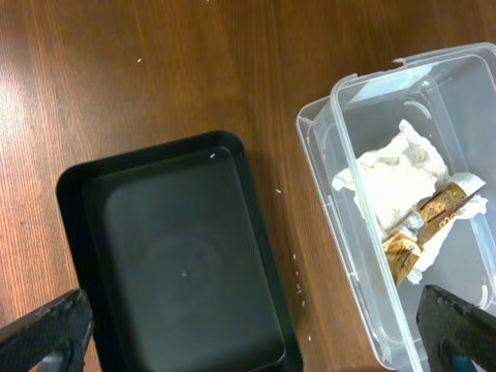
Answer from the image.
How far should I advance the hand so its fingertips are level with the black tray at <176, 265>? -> In the pointing direction, the distance still to close between the jaws and the black tray at <176, 265> is 21.8 centimeters.
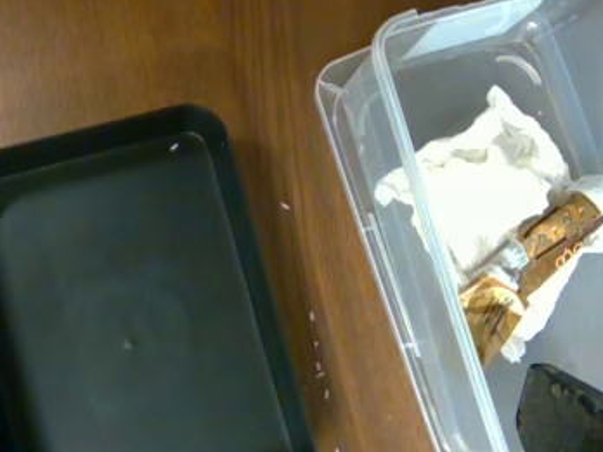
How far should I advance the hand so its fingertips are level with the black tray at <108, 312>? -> In the pointing direction, the distance still to close between the jaws and the black tray at <108, 312> is 22.4 centimeters.
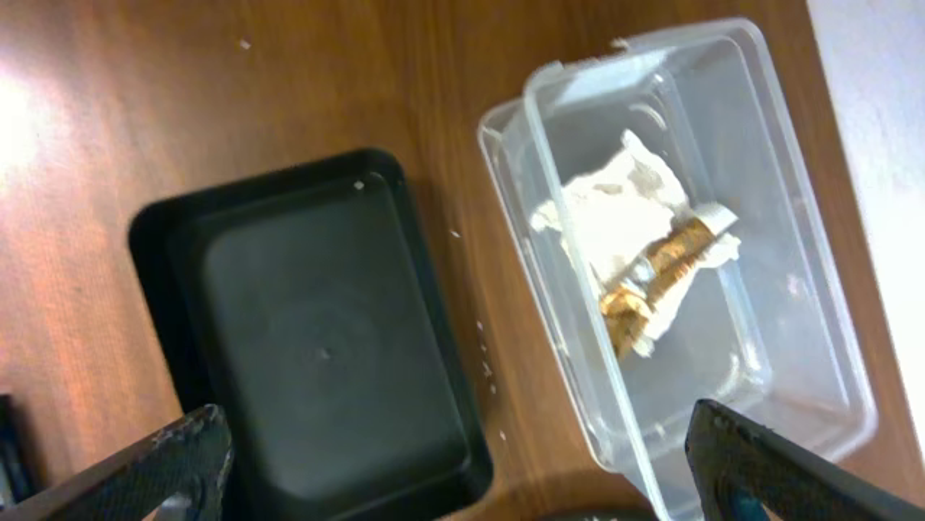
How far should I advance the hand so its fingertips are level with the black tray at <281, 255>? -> In the pointing direction, the distance still to close between the jaws and the black tray at <281, 255> is 25.0 centimeters.
